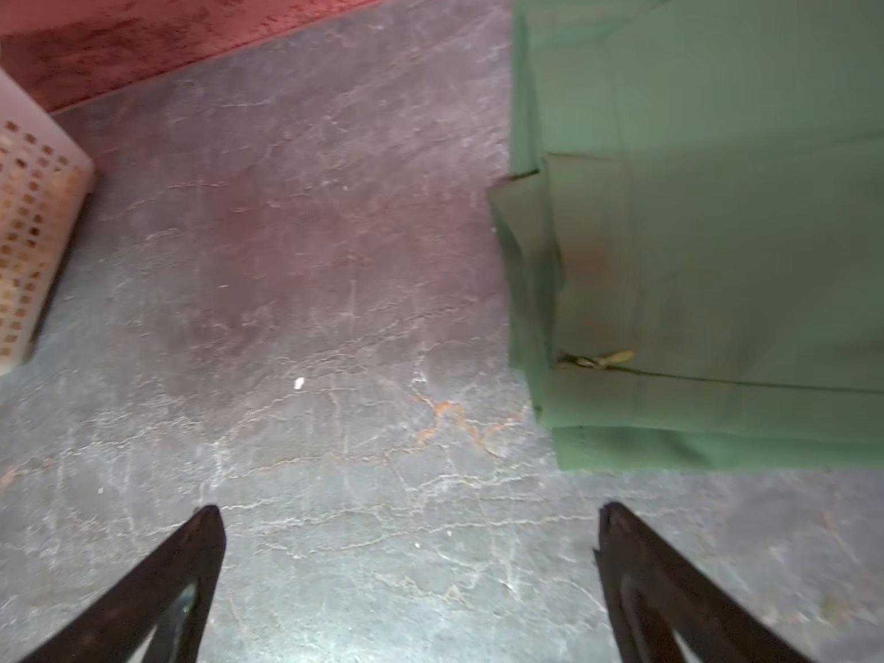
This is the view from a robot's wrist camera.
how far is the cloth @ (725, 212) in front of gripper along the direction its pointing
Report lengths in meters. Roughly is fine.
Roughly 0.10 meters ahead of the tips.

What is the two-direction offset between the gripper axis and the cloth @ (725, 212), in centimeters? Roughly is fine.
Go 14 centimeters right and 5 centimeters up.

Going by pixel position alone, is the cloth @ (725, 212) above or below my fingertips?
In the image, the cloth @ (725, 212) is above the fingertips.

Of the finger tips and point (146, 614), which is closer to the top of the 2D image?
The finger tips are nearer the top of the 2D image than point (146, 614).

